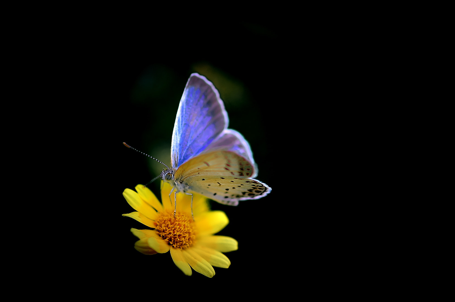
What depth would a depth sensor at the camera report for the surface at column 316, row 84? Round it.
about 0.06 meters
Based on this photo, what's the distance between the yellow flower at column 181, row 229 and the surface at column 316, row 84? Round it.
about 0.04 meters
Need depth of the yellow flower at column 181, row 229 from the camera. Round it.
about 0.05 meters
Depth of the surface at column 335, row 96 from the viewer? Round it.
about 0.06 meters
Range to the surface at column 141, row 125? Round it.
about 0.05 meters
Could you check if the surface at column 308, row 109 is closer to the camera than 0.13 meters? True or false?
true
